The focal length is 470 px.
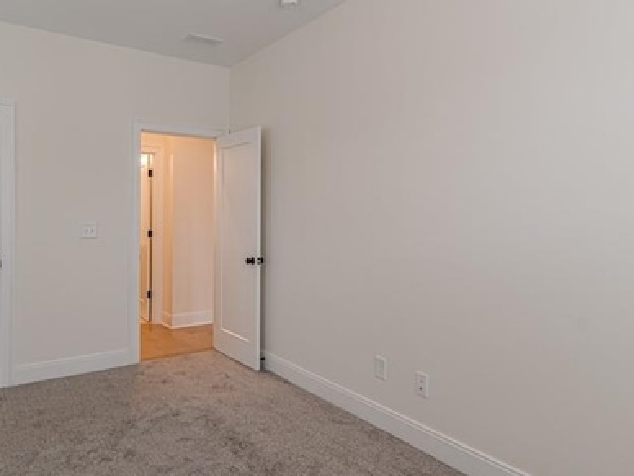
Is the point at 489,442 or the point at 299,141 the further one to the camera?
the point at 299,141

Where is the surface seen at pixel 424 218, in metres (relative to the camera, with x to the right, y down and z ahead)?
(0.60, -0.12, 2.70)

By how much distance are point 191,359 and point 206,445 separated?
5.52 feet

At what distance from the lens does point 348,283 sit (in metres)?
3.24

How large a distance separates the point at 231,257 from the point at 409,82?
2.35 meters

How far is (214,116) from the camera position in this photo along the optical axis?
14.7 feet

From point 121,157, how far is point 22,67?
988 millimetres

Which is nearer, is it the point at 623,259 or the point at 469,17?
the point at 623,259

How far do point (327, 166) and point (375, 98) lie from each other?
0.62 m

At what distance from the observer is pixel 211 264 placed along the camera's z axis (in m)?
5.85

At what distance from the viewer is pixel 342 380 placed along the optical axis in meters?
3.31

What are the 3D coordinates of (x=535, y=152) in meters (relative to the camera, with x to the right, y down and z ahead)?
(0.98, -0.39, 2.19)

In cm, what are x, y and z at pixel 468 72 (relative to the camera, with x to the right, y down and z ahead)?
(77, -85, 245)

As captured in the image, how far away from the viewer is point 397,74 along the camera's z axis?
2834mm

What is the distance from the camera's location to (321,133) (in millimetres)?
3471

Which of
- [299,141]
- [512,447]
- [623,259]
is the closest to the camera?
[623,259]

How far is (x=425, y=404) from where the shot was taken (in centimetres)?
273

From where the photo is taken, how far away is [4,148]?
344cm

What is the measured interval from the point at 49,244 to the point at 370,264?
2.55 meters

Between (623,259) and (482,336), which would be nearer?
(623,259)

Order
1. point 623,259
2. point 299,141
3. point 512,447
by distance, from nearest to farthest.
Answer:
point 623,259 → point 512,447 → point 299,141

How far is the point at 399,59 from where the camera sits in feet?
9.26

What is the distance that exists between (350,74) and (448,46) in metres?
0.81
